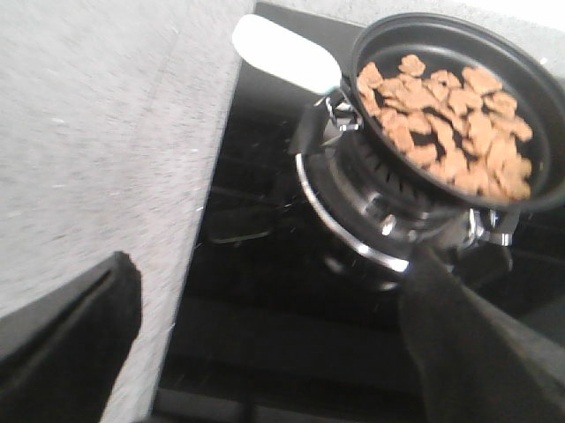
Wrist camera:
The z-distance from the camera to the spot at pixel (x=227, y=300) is 10.5 in.
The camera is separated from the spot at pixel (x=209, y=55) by 15.0 in.
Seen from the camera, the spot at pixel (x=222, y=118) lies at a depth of 13.6 in.
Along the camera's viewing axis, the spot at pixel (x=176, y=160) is 12.4 in out.
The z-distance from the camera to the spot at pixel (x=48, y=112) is 12.5 in.
